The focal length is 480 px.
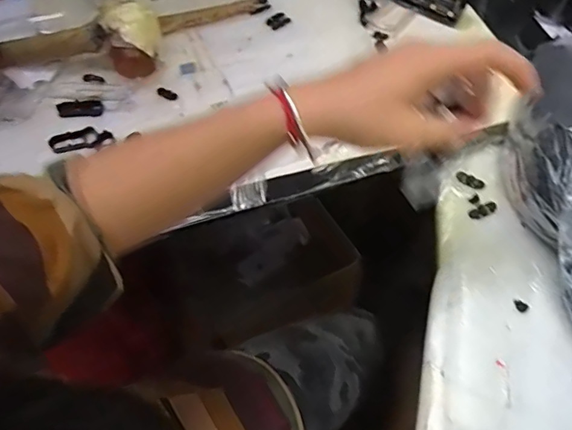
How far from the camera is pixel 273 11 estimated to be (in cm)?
64.1

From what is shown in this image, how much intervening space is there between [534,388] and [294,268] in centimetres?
87.4

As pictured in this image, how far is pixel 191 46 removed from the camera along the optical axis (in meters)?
0.61

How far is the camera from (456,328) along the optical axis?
0.41 metres

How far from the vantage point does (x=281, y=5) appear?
0.66 metres

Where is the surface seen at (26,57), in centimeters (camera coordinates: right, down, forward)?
(-31.0, -18.8, 57.1)

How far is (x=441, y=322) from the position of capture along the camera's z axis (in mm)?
414

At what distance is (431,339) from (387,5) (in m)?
0.46

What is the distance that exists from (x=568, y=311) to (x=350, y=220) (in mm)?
733

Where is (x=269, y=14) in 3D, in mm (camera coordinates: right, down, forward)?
(-22, -268, 641)

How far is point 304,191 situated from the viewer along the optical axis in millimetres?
486

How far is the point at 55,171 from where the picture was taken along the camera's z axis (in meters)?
0.35

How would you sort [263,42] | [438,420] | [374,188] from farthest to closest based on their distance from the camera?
1. [374,188]
2. [263,42]
3. [438,420]

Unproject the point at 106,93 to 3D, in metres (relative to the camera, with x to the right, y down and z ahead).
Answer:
(-0.207, -0.140, 0.551)

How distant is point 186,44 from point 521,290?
47.9 centimetres

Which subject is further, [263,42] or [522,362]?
[263,42]

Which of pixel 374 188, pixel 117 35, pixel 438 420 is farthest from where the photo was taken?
pixel 374 188

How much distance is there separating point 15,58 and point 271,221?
0.79 meters

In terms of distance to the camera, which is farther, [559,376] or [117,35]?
[117,35]

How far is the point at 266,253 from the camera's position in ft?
4.23

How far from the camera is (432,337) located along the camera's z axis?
40.9cm

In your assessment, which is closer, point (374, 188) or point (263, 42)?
point (263, 42)

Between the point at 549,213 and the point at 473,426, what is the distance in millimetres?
184
